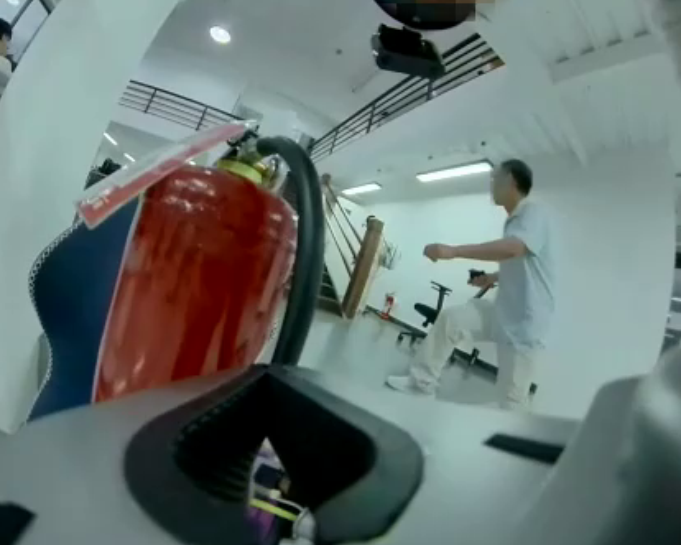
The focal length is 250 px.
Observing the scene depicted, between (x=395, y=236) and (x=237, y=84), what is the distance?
4.958 meters

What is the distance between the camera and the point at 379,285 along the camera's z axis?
4246 mm

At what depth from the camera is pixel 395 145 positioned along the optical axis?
317.0 centimetres

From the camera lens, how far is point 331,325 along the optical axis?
2.548 metres

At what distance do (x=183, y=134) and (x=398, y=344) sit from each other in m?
5.765

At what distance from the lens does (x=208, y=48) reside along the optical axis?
3.729 meters

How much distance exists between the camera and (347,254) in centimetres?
362.6

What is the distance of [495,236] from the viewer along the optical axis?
2.903 m

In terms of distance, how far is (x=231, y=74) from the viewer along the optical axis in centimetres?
432.7

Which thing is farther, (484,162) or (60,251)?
(484,162)

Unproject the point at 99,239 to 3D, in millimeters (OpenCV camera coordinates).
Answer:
(-356, -41, 257)

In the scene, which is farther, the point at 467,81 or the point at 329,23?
the point at 329,23

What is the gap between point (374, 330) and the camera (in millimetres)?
2976

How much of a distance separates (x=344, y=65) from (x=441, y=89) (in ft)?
11.272

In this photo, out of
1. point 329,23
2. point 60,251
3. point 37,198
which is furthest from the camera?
point 329,23

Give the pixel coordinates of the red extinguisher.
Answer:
(189,298)

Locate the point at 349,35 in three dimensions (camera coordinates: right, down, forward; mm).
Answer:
(512, -4683, 3818)

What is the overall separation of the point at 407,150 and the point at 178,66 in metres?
5.376
